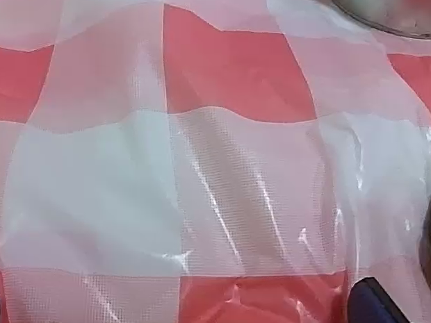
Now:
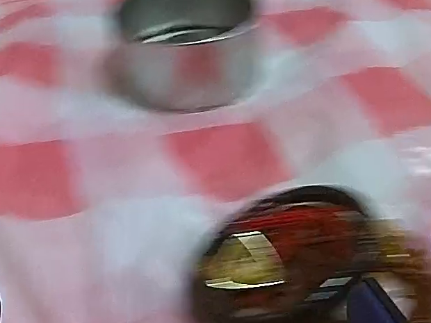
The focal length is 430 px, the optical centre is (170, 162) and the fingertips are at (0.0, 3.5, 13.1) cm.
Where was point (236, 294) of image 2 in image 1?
out of view
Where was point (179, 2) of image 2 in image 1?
out of view
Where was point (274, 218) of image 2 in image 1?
out of view
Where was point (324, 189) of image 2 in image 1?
out of view
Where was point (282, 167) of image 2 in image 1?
out of view
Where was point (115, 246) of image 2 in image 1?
[353, 169]
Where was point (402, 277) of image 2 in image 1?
out of view
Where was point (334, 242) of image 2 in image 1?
out of view
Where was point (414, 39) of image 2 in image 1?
out of view
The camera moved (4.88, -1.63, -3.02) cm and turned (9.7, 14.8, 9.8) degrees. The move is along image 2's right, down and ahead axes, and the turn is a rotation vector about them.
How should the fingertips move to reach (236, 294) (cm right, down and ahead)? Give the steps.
Same point in image 1: out of view, so can't triangulate
Depth by eye ≈ 14.6 cm
Right of the camera ≈ 2.3 cm
Down from the camera ≈ 4.7 cm
Offset = (right, down, depth) − fingertips = (2.3, 4.7, 14.6) − (0.0, 3.5, 13.1) = (2.3, 1.2, 1.5) cm
Is that point where the fingertips would close? maybe
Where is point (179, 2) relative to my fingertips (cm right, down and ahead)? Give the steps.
Same point in image 1: out of view, so can't triangulate
Depth by eye ≈ 30.5 cm
Right of the camera ≈ 0.7 cm
Down from the camera ≈ -11.9 cm
Offset = (right, down, depth) − fingertips = (0.7, -11.9, 30.5) − (0.0, 3.5, 13.1) = (0.7, -15.4, 17.4) cm
Is that point where the fingertips would close? no
